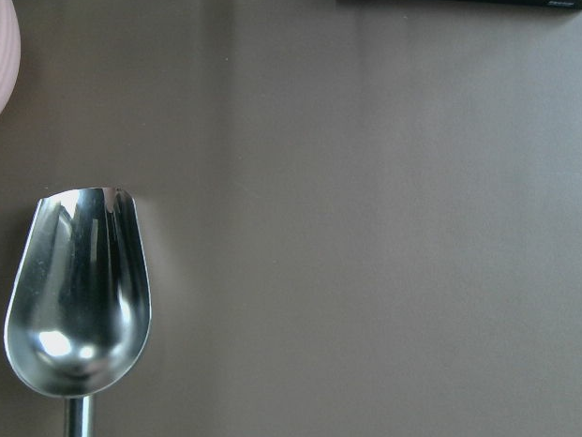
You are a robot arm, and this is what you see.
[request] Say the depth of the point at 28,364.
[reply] 28.0 centimeters.
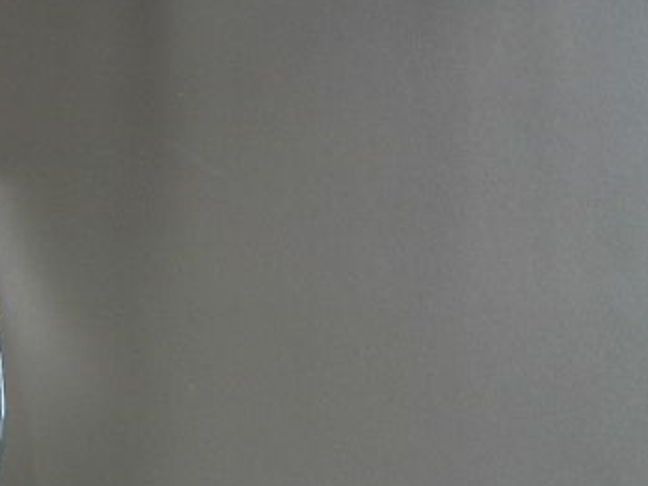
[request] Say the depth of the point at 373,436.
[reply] 32.8 centimeters.
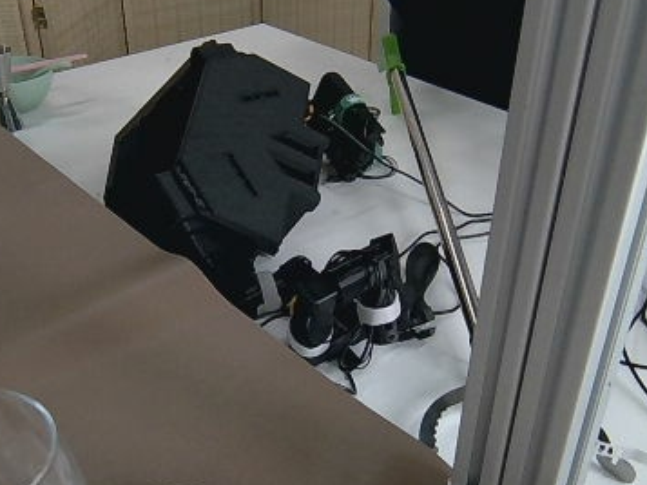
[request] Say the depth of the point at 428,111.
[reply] 130.7 centimeters.
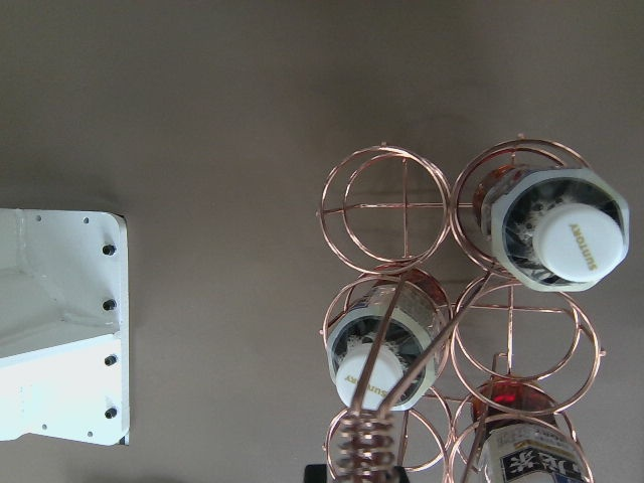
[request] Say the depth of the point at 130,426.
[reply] 53.0 centimeters.
